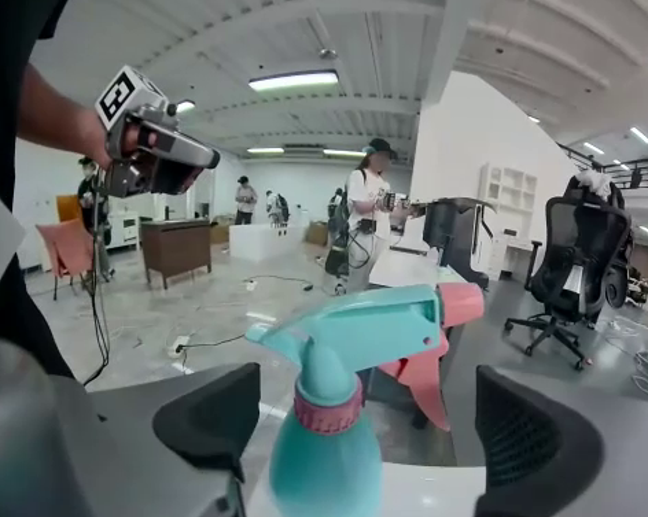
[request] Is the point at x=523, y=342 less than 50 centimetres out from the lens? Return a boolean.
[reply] False
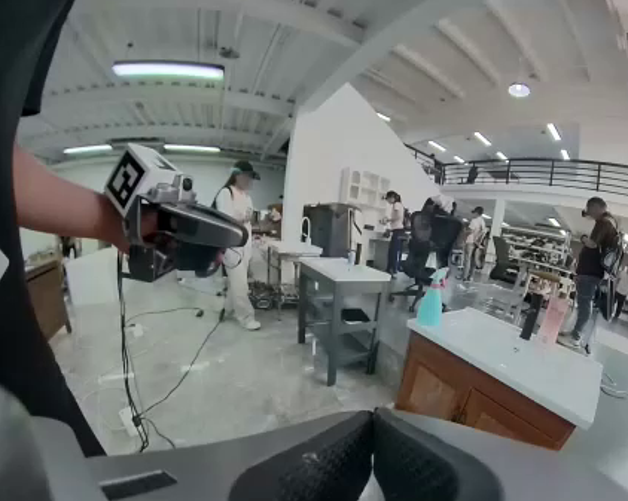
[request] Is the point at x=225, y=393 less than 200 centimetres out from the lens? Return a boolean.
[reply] True
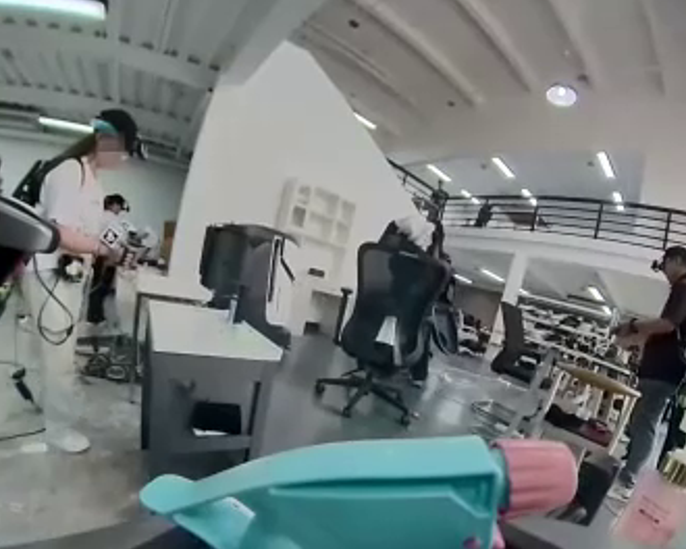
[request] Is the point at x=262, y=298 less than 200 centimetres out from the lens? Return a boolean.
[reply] False
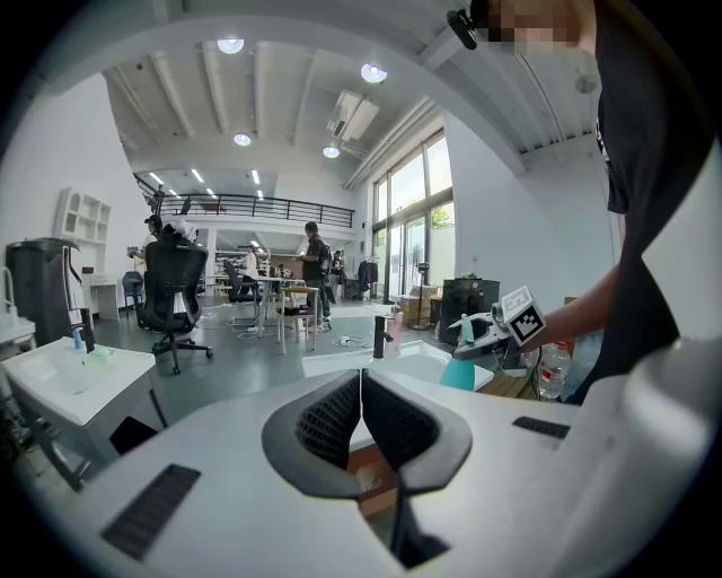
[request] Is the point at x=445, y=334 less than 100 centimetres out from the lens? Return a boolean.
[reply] False
